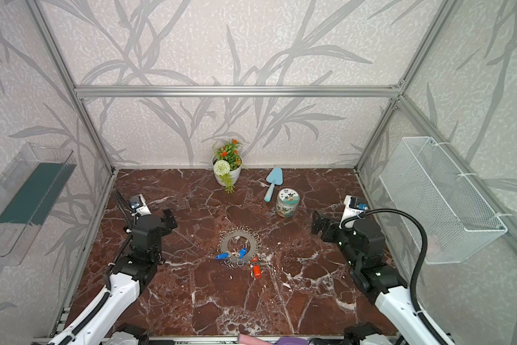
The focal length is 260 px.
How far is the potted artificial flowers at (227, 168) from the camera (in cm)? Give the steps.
Real size ≈ 20.4 cm
Edge pixels: (227, 143), (227, 192)
Size in the image = 192 - 143 = 49 px
Depth = focal length × real size / size in the image = 260 × 20.4 / 49 = 108.2 cm
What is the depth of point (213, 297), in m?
0.862
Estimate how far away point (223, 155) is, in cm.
107.8
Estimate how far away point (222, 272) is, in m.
0.913
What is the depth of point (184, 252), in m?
0.960
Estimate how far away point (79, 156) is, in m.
1.045
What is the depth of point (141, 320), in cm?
81.5
